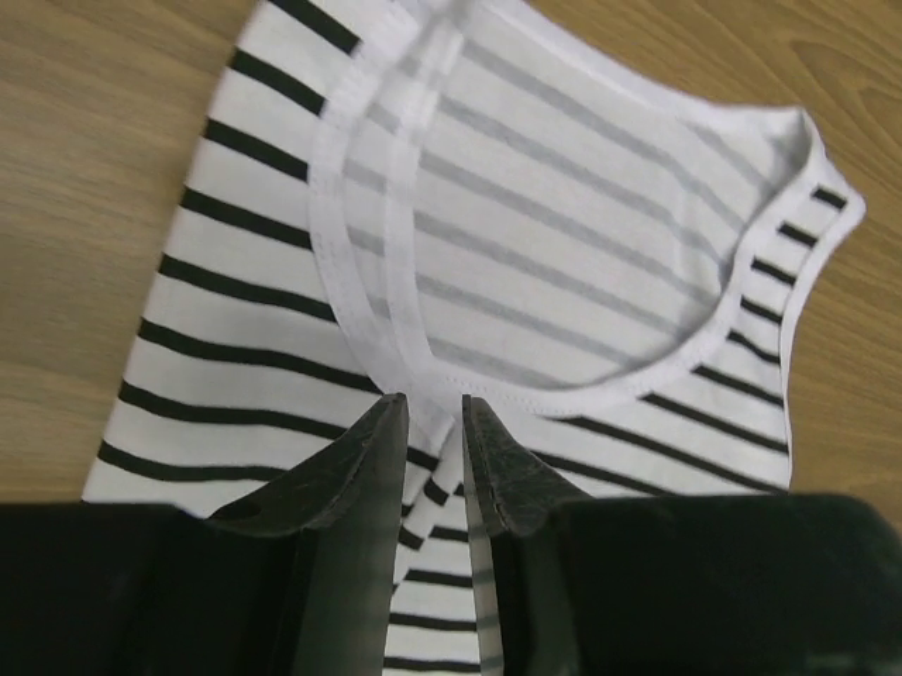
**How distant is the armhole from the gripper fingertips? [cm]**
21.7 centimeters

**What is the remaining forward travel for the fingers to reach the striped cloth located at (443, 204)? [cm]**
6.5 centimeters

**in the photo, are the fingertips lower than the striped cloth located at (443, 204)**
yes

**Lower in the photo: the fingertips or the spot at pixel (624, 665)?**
the spot at pixel (624, 665)

